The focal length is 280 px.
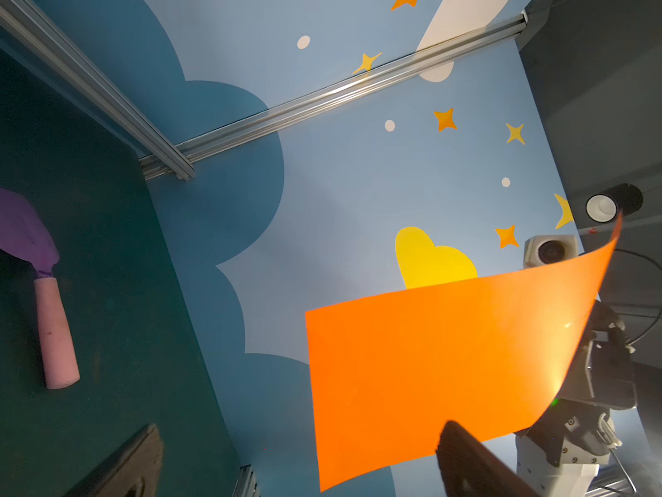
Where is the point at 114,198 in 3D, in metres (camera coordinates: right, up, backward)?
(-0.363, 0.078, -0.432)

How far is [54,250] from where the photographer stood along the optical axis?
0.841 ft

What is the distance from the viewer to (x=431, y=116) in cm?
66.8

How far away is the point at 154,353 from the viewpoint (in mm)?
397

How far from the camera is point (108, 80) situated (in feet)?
1.195

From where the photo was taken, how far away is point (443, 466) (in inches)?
3.46

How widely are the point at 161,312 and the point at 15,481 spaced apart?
0.946ft

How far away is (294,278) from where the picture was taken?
613mm

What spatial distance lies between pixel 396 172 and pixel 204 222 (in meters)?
0.444

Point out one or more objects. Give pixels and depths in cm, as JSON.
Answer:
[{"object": "purple-and-pink toy shovel", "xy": [56, 331], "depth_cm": 23.1}]

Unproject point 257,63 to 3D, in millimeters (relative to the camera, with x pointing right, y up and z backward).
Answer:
(-132, 303, -497)

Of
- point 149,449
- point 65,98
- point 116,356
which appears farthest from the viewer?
point 65,98

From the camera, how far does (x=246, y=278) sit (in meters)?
0.606

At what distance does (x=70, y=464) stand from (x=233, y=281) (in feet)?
1.309

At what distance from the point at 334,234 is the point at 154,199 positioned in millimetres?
412

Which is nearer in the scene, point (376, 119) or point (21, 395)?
point (21, 395)

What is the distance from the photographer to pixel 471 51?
68.5cm

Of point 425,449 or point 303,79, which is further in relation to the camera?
point 303,79
